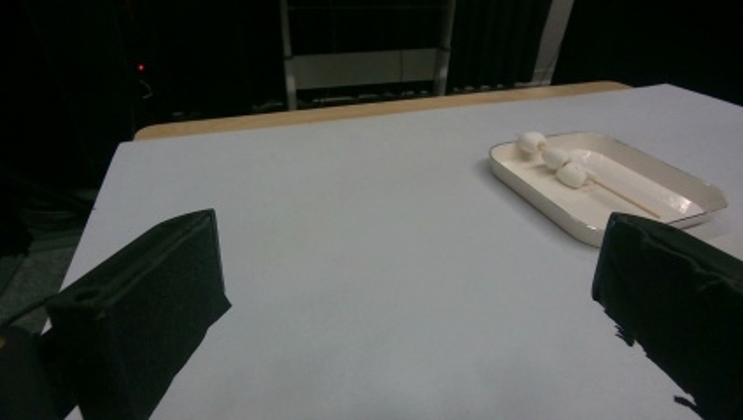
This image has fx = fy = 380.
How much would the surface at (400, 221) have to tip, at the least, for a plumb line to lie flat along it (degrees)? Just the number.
90
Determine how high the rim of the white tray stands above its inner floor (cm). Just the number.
1.7
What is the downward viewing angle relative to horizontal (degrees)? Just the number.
35
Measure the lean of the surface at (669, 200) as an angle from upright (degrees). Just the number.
88
